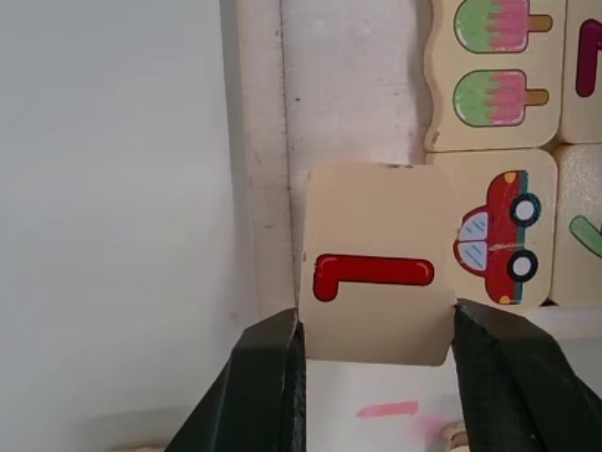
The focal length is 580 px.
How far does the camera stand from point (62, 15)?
0.353 feet

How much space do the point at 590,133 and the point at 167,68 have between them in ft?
0.288

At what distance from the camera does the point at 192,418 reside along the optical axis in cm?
7.2

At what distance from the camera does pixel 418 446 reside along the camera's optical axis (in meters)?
0.134

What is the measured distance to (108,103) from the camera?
0.111 metres

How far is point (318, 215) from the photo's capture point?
9.7 cm

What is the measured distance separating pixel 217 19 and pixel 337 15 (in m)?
0.023

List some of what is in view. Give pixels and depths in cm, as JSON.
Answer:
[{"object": "red car", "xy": [510, 227], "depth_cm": 12.1}]

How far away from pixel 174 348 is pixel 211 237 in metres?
0.025

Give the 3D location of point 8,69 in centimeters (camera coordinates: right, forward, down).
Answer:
(-5.3, 10.8, -2.8)

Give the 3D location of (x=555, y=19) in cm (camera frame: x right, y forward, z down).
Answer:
(5.1, 11.5, -4.1)

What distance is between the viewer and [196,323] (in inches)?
4.77

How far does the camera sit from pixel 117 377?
0.121 meters

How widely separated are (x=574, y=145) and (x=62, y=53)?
103 mm

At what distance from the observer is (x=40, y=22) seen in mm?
107
